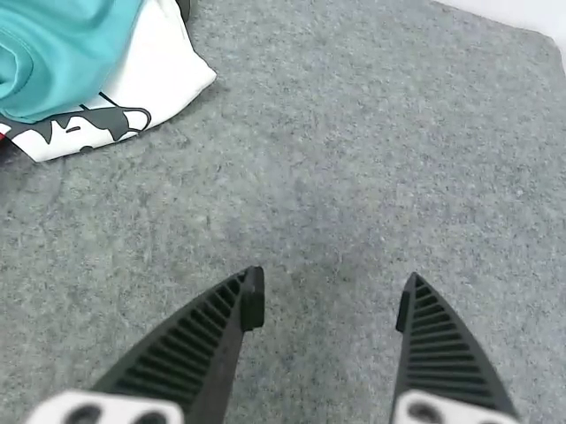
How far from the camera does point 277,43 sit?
1.289 ft

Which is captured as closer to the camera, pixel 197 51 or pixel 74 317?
pixel 74 317

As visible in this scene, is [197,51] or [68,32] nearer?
[68,32]

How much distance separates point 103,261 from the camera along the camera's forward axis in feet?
0.861

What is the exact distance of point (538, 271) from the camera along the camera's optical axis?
1.229 feet

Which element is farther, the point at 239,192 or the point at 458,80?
the point at 458,80

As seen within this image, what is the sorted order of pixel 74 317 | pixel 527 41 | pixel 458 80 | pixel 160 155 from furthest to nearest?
pixel 527 41 > pixel 458 80 > pixel 160 155 > pixel 74 317

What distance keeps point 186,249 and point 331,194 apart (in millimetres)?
129

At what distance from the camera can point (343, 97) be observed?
1.281 feet

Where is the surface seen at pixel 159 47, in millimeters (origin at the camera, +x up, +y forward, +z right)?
(123, 299, -98)

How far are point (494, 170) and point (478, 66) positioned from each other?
14.9cm

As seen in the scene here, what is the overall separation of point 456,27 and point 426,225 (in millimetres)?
297

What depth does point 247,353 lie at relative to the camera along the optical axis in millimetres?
266

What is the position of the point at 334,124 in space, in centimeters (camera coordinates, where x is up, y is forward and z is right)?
(8.3, 37.2, 4.0)

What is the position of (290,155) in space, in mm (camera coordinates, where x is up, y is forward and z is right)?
(49, 342, -1)

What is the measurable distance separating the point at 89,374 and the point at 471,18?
576 millimetres

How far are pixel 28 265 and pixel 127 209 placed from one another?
0.068 meters

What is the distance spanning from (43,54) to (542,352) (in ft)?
1.430

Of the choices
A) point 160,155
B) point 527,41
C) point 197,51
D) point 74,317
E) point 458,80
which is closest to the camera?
point 74,317

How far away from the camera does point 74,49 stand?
256 millimetres

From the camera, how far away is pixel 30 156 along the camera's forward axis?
0.262 m

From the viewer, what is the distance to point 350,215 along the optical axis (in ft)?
1.102

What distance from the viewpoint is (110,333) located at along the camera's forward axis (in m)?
0.247
